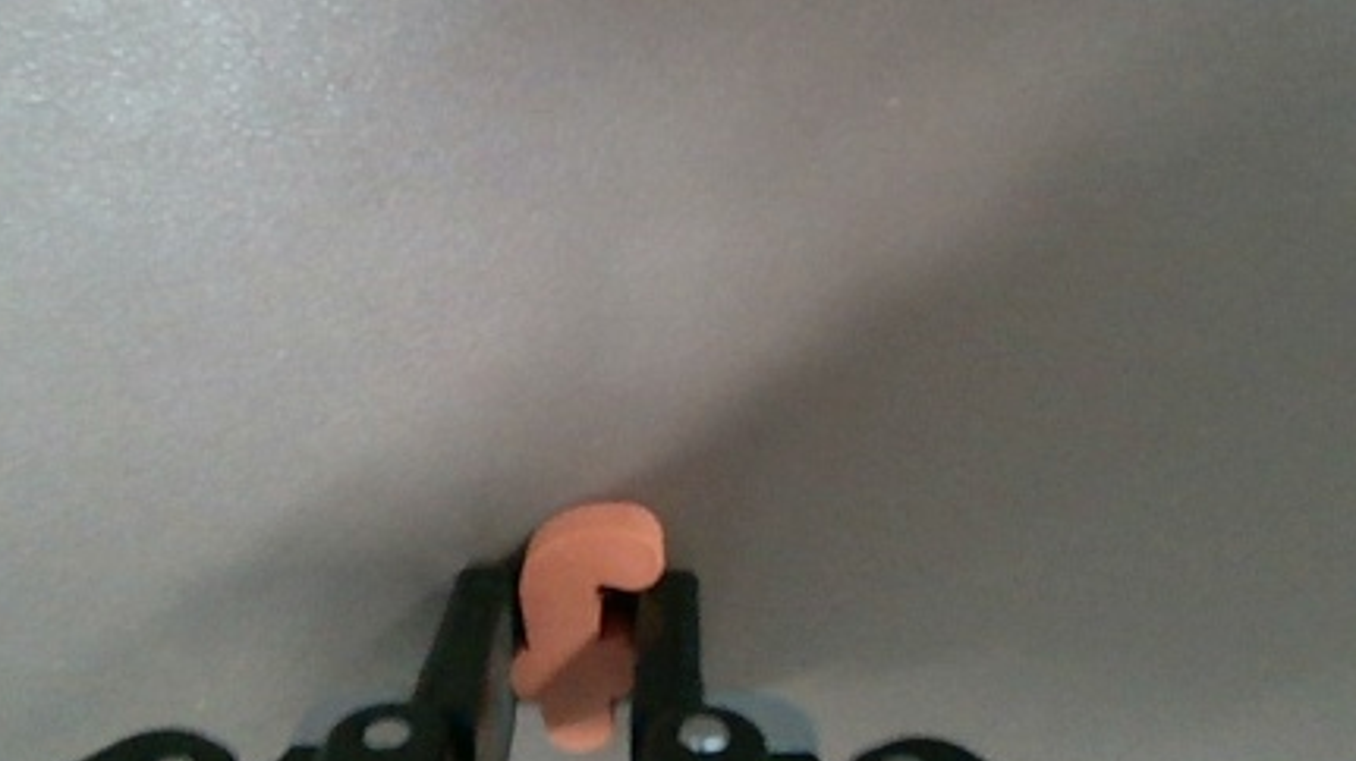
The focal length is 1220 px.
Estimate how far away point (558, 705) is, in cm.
15.7
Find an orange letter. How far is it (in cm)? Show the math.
Pixel: (577, 617)
Opposite edges: (547, 728), (611, 501)
Size in the image = √((611 - 547)² + (728 - 501)²) = 236 px
True size ≈ 3.2 cm
Distance = focal length · true size / size in the image = 1220 · 3.2 / 236 = 16.5 cm
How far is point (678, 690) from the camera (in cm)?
12.9
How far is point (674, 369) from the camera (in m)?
0.153
